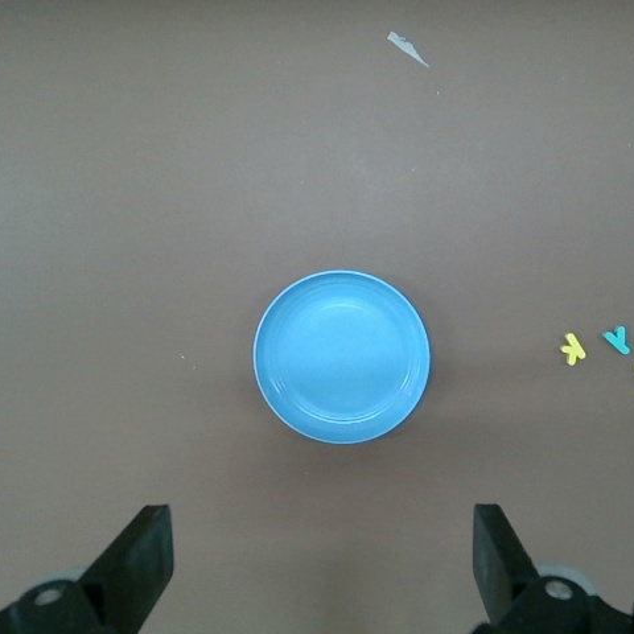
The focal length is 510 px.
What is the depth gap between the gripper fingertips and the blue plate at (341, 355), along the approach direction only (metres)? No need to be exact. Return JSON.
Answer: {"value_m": 0.43}
